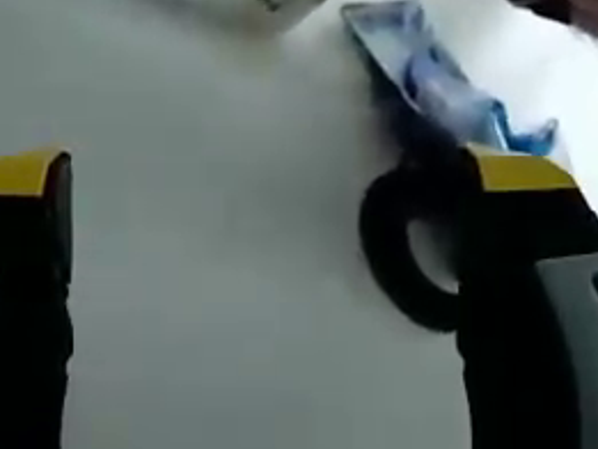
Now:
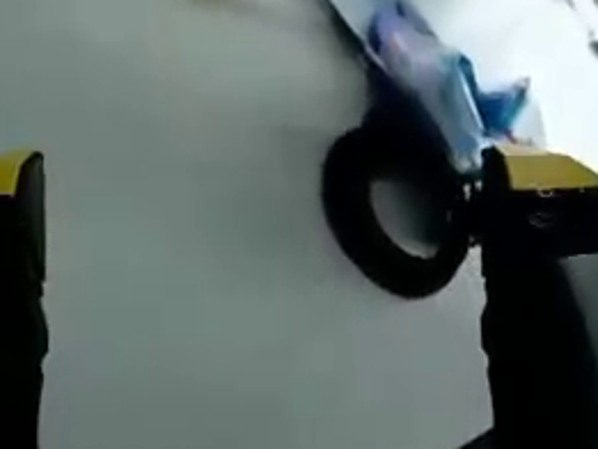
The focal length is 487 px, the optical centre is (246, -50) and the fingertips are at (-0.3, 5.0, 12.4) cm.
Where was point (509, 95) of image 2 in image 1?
[538, 136]
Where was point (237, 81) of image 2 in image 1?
[280, 126]
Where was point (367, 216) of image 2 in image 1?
[405, 256]
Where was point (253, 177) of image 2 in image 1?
[287, 217]
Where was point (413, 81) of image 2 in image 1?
[448, 123]
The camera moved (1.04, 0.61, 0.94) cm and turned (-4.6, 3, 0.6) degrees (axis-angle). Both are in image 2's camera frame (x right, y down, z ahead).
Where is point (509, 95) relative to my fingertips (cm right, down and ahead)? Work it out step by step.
In image 1: (538, 136)
Lens distortion: too large to triangulate
Estimated depth ≈ 28.4 cm
Right of the camera ≈ 17.8 cm
Down from the camera ≈ 9.8 cm
Offset = (right, down, depth) − fingertips = (17.8, 9.8, 28.4) − (-0.3, 5.0, 12.4) = (18.1, 4.8, 16.0) cm
Is that point where the fingertips would close? no
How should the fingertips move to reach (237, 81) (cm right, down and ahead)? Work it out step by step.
In image 1: (280, 126)
Lens distortion: too large to triangulate
Estimated depth ≈ 24.9 cm
Right of the camera ≈ -0.5 cm
Down from the camera ≈ 6.9 cm
Offset = (right, down, depth) − fingertips = (-0.5, 6.9, 24.9) − (-0.3, 5.0, 12.4) = (-0.2, 1.9, 12.5) cm
Is that point where the fingertips would close? no
